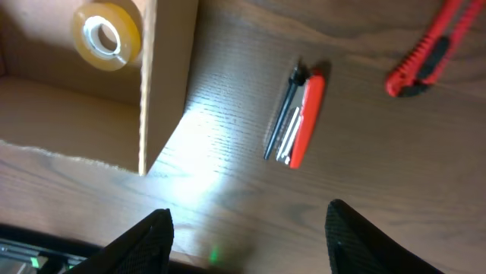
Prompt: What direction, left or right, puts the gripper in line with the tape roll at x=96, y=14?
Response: left

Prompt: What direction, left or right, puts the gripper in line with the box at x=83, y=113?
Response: left

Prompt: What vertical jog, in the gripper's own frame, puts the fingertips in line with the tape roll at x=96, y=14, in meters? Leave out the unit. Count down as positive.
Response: -0.079

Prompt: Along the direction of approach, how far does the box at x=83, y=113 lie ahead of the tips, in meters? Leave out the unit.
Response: 0.146

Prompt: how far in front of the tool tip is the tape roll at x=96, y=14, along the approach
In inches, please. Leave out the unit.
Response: 6.3

